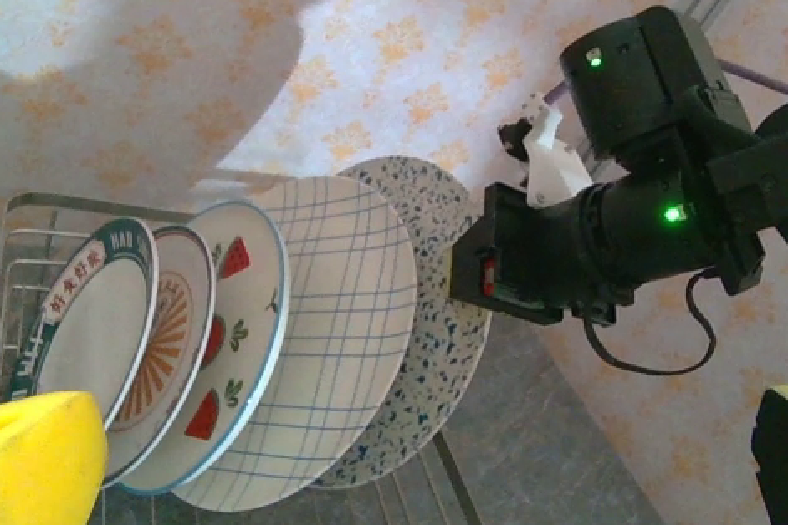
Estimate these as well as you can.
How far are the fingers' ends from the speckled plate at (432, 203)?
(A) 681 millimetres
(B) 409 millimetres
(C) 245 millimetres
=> B
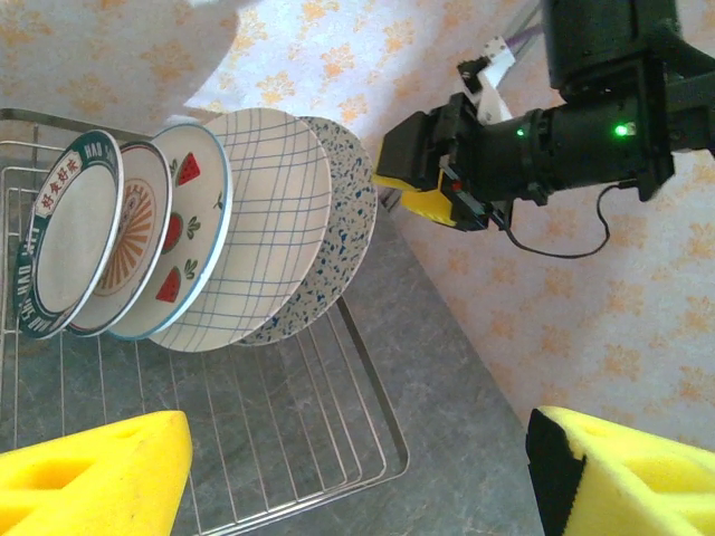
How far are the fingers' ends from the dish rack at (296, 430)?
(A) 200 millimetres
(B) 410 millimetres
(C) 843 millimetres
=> B
